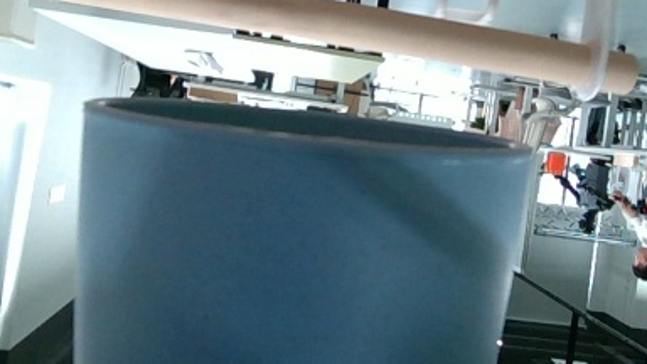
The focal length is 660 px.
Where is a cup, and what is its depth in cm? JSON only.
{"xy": [297, 310], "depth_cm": 8.4}
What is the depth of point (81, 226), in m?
0.101
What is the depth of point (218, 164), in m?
0.082
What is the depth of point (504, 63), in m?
0.203
